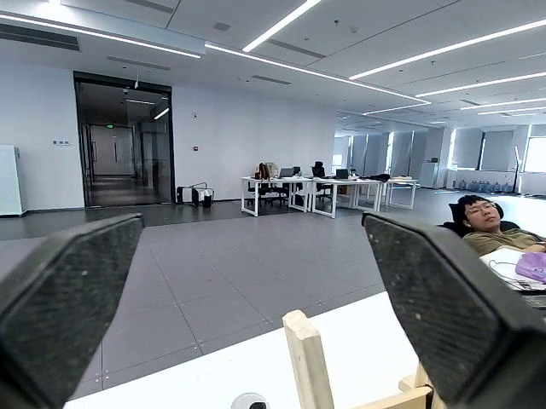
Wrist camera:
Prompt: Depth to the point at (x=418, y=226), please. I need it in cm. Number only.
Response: 7.0

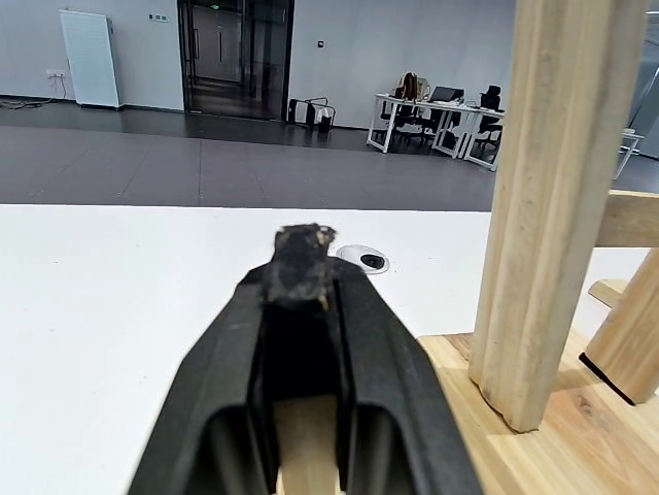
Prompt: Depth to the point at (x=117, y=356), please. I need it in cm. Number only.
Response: 19.1

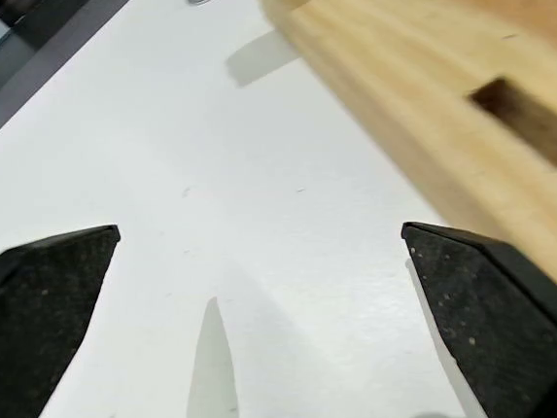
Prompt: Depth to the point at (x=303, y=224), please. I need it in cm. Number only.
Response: 13.9

